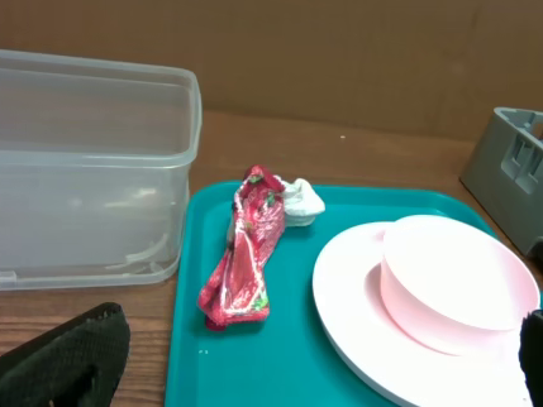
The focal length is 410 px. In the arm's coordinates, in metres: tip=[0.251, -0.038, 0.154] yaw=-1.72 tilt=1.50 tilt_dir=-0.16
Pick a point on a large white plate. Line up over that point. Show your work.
Large white plate: pixel (357, 293)
Where the gripper would land: below the picture
Error right in the picture ≈ 0.058 m
Error up in the picture ≈ 0.167 m
Picture right, in the arm's axes = (cos(yaw), sin(yaw)) = (cos(-1.72), sin(-1.72)) = (-0.149, -0.989)
Picture up, in the arm's axes = (-sin(yaw), cos(yaw)) = (0.989, -0.149)
Move = error right × picture right + error up × picture up = 0.058 × (-0.149, -0.989) + 0.167 × (0.989, -0.149) = (0.157, -0.082) m
New position = tip + move = (0.251, -0.038) + (0.157, -0.082) = (0.408, -0.120) m
Length of the move = √(0.157² + (-0.082)²) = 0.177 m
Lined up to begin with (within 0.02 m)? 0.177 ≥ 0.02, so no
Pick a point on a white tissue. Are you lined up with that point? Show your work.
White tissue: pixel (301, 200)
Where the gripper would land: below the picture
Error right in the picture ≈ 0.005 m
Error up in the picture ≈ 0.245 m
Picture right, in the arm's axes = (cos(yaw), sin(yaw)) = (cos(-1.72), sin(-1.72)) = (-0.149, -0.989)
Picture up, in the arm's axes = (-sin(yaw), cos(yaw)) = (0.989, -0.149)
Move = error right × picture right + error up × picture up = 0.005 × (-0.149, -0.989) + 0.245 × (0.989, -0.149) = (0.242, -0.041) m
New position = tip + move = (0.251, -0.038) + (0.242, -0.041) = (0.493, -0.079) m
Length of the move = √(0.242² + (-0.041)²) = 0.245 m
Lined up (within 0.02 m)? 0.245 ≥ 0.02, so no
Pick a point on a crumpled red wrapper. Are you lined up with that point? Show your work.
Crumpled red wrapper: pixel (243, 262)
Where the gripper would land: below the picture
Error right in the picture ≈ -0.033 m
Error up in the picture ≈ 0.165 m
Picture right, in the arm's axes = (cos(yaw), sin(yaw)) = (cos(-1.72), sin(-1.72)) = (-0.149, -0.989)
Picture up, in the arm's axes = (-sin(yaw), cos(yaw)) = (0.989, -0.149)
Move = error right × picture right + error up × picture up = -0.033 × (-0.149, -0.989) + 0.165 × (0.989, -0.149) = (0.168, 0.008) m
New position = tip + move = (0.251, -0.038) + (0.168, 0.008) = (0.419, -0.030) m
Length of the move = √(0.168² + 0.008²) = 0.168 m
Lined up (within 0.02 m)? 0.168 ≥ 0.02, so no
